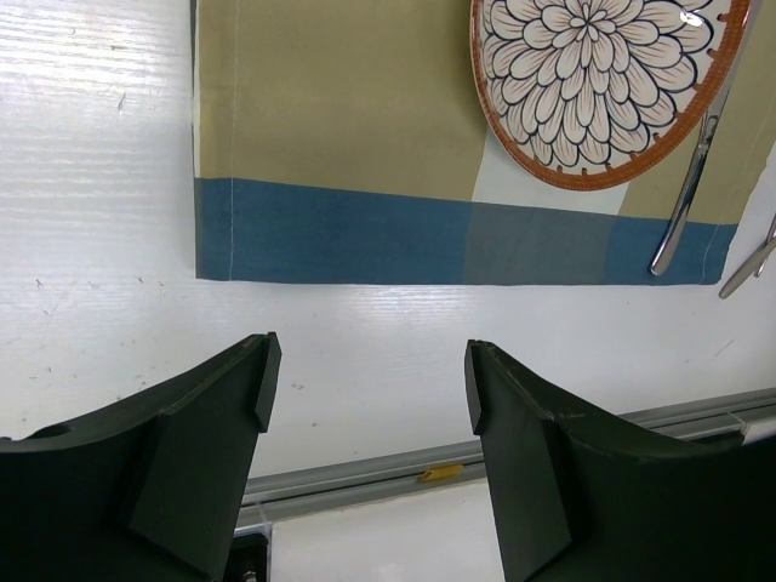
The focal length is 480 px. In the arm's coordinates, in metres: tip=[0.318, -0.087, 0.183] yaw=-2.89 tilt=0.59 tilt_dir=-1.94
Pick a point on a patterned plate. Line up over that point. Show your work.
Patterned plate: at (594, 87)
Where the gripper would land: (281, 221)
Offset right in the image ≈ 0.218 m
Offset up in the image ≈ 0.077 m
Image right, in the arm's axes = (cos(yaw), sin(yaw)) = (cos(-2.89), sin(-2.89)) = (-0.969, -0.249)
Image up, in the arm's axes = (-sin(yaw), cos(yaw)) = (0.249, -0.969)
Move = offset right × image right + offset up × image up = 0.218 × (-0.969, -0.249) + 0.077 × (0.249, -0.969) = (-0.192, -0.129) m
Goal = tip + move = (0.318, -0.087) + (-0.192, -0.129) = (0.126, -0.216) m
Distance to move = √((-0.192)² + (-0.129)²) = 0.231 m
Already lined up (within 0.02 m)? 0.231 ≥ 0.02, so no
